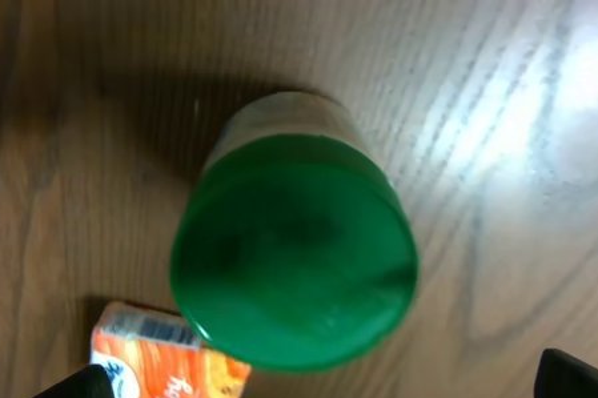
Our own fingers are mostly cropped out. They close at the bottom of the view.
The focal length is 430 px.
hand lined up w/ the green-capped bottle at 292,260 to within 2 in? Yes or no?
yes
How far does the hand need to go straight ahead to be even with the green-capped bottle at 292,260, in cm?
approx. 2.1 cm
